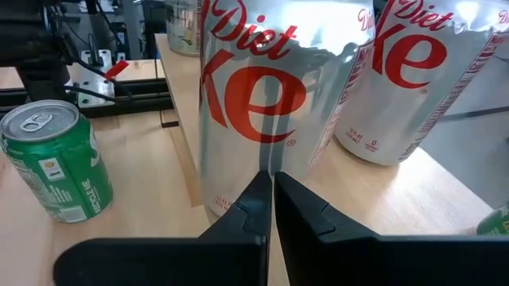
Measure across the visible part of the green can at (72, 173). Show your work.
True span ≈ 12.9 cm
Opposite edges: (24, 104), (100, 213)
Span in pixels = sqrt((100 - 24)^2 + (213 - 104)^2) = 133 px
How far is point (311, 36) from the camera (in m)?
0.081
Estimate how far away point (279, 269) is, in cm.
13.2
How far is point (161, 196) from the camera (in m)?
0.318
